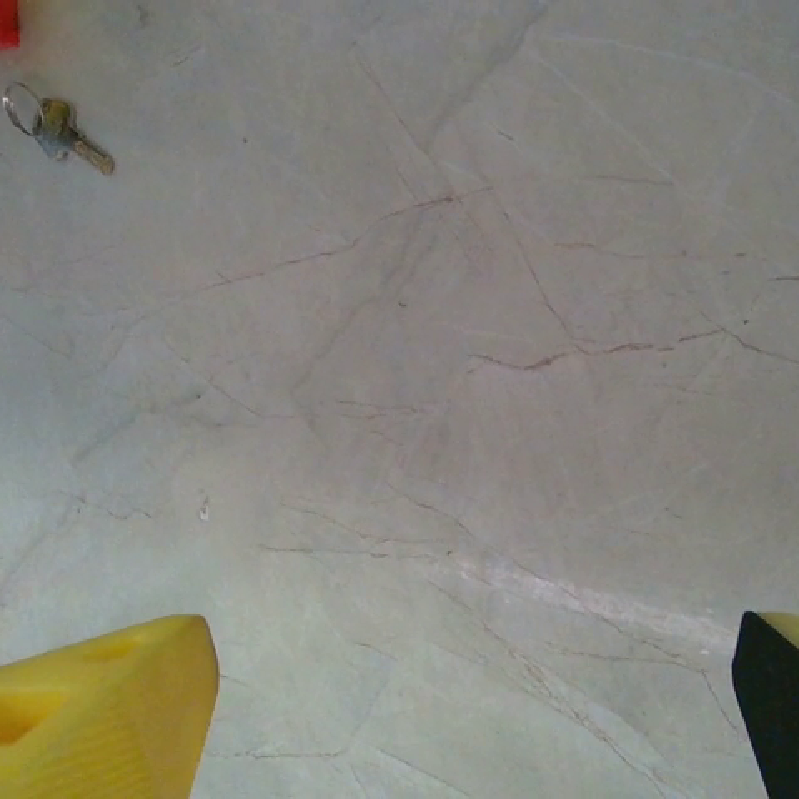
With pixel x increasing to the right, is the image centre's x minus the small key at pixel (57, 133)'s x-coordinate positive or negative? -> Positive
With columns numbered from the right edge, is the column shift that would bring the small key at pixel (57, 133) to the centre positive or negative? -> Negative
